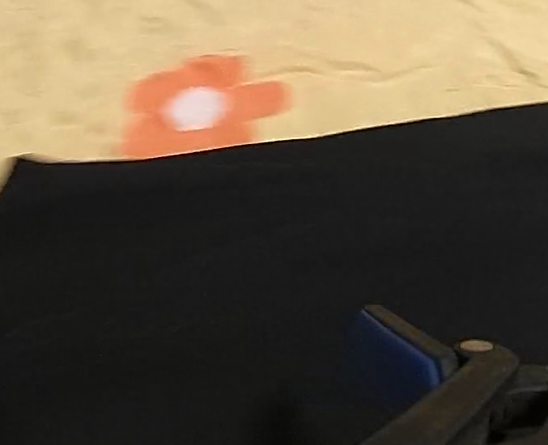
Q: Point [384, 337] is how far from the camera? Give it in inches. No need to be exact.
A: Around 5 in
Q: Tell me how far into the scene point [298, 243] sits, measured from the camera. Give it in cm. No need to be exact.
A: Around 25 cm
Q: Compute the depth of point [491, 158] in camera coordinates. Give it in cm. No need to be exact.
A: Around 27 cm
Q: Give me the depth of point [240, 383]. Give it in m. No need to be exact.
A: Around 0.21 m
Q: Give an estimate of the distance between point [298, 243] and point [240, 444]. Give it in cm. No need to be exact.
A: Around 9 cm
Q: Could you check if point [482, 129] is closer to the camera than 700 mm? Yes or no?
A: Yes
